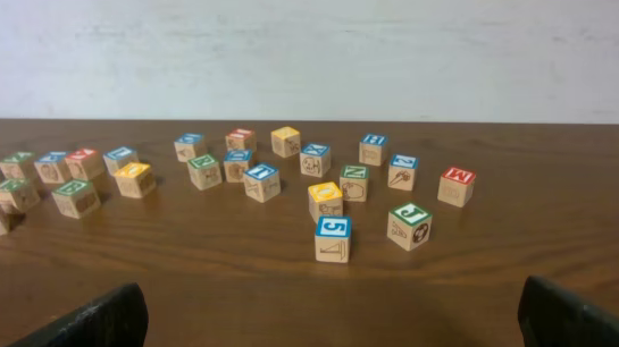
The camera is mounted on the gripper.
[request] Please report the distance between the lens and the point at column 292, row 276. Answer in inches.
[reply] I'd estimate 12.8 in.
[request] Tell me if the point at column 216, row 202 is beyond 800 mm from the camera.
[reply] No
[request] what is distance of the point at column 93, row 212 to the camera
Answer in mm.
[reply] Close to 423 mm.
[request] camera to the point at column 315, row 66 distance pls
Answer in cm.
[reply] Looks like 58.0 cm.
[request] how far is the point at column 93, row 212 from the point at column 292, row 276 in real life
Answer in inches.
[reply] I get 9.9 in.
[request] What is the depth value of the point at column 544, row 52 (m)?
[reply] Looks like 0.528 m.
